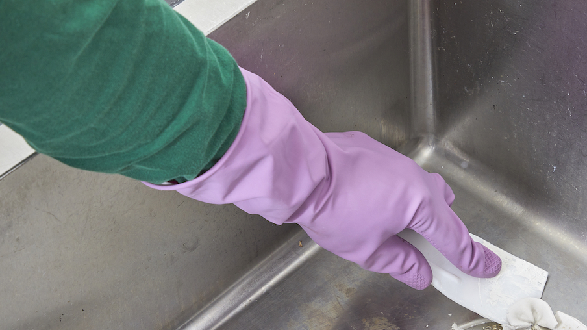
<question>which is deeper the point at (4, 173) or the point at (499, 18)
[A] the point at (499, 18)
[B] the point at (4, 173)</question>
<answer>[A]</answer>
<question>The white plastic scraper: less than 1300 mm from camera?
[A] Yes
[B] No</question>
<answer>[A]</answer>
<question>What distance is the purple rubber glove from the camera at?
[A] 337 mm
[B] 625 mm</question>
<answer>[B]</answer>
